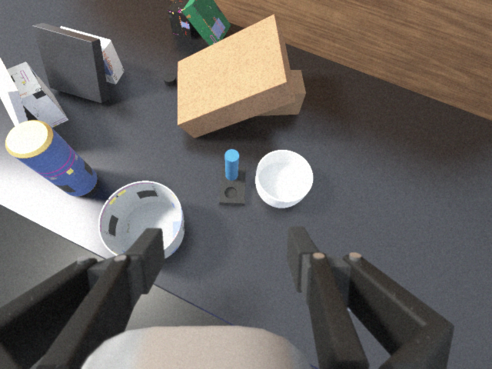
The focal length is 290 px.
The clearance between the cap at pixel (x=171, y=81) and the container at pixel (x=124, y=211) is 0.23 m.
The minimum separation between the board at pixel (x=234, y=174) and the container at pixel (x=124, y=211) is 0.06 m.
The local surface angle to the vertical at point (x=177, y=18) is 0 degrees.
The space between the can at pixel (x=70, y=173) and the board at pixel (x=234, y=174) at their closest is 0.20 m.
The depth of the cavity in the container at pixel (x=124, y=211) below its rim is 0.06 m.
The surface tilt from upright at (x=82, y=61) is 26 degrees.
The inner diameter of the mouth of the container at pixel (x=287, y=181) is 0.08 m.
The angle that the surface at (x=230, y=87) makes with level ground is 29 degrees.
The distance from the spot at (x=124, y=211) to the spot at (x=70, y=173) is 0.09 m.
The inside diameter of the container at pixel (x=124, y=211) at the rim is 0.10 m.
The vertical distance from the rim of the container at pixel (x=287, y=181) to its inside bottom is 0.03 m.
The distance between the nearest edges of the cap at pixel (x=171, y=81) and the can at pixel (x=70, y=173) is 0.21 m.
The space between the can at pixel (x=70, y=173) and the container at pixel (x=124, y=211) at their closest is 0.07 m.
